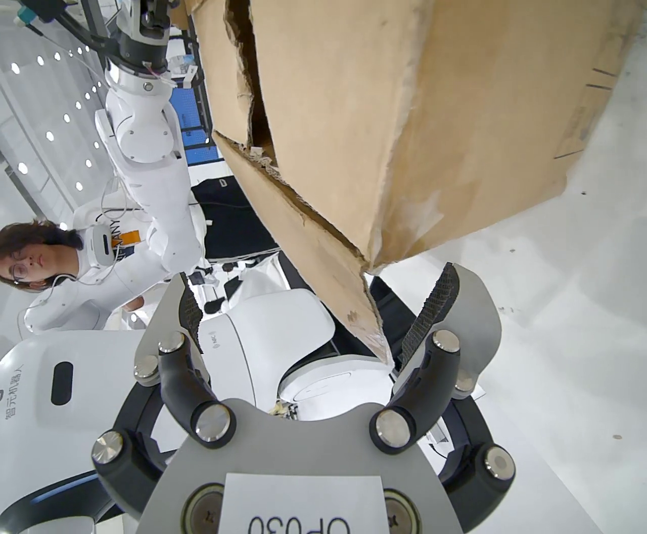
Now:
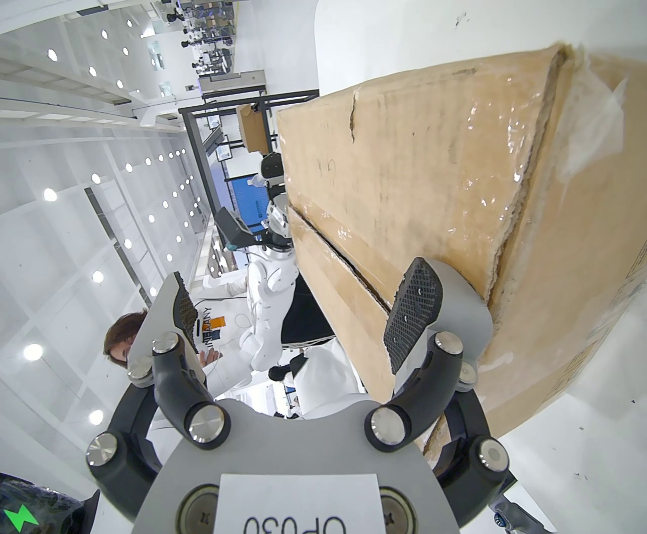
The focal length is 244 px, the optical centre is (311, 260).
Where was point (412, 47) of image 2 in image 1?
out of view
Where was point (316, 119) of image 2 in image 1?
out of view
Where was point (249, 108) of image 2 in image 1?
out of view
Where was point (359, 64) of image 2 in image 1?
out of view
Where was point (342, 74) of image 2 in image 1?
out of view
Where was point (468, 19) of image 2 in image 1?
out of view
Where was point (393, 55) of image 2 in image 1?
out of view
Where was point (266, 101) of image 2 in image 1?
out of view
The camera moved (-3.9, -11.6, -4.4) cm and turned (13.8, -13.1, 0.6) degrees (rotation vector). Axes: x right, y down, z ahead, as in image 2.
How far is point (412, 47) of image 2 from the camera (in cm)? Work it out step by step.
In image 1: out of view, so can't triangulate
Depth ≈ 24.2 cm
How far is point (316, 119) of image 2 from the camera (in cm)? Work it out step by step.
In image 1: out of view, so can't triangulate
Depth ≈ 15.6 cm
